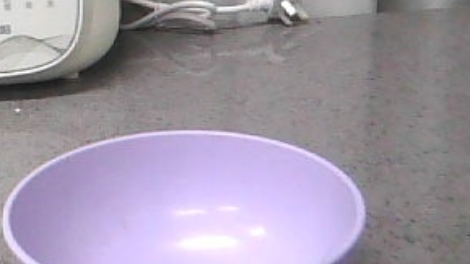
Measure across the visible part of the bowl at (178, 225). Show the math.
Actual span ≈ 12.8 cm
Edges: (9, 198), (352, 253)
Span in the image = √((352 − 9)² + (253 − 198)²) = 347 px
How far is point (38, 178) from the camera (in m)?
0.327
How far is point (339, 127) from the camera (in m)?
0.516
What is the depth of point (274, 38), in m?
0.711
